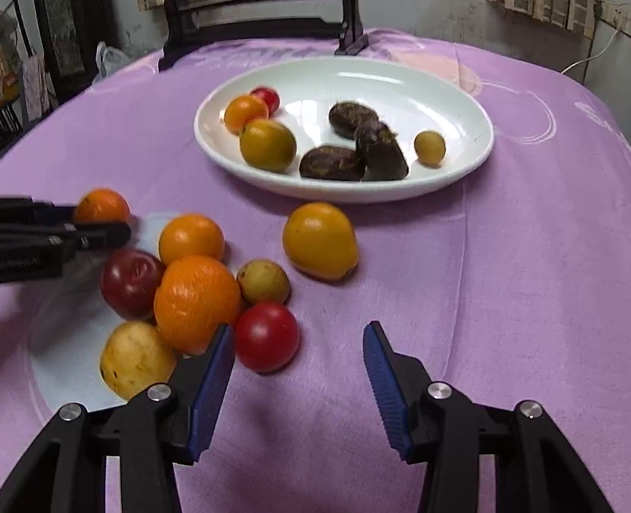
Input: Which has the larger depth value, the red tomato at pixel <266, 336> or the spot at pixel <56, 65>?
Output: Looking at the red tomato at pixel <266, 336> and the spot at pixel <56, 65>, the one further back is the spot at pixel <56, 65>.
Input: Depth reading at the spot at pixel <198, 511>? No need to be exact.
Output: The z-distance from the camera to the spot at pixel <198, 511> is 10 centimetres.
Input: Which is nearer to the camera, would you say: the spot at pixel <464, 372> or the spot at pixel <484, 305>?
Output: Looking at the spot at pixel <464, 372> and the spot at pixel <484, 305>, what sits nearer the lens is the spot at pixel <464, 372>.
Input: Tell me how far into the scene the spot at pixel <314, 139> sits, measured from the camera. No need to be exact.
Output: In this image, the depth of the spot at pixel <314, 139> is roughly 26 centimetres.
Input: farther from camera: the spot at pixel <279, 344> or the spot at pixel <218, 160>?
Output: Of the spot at pixel <279, 344> and the spot at pixel <218, 160>, the more remote from the camera is the spot at pixel <218, 160>.
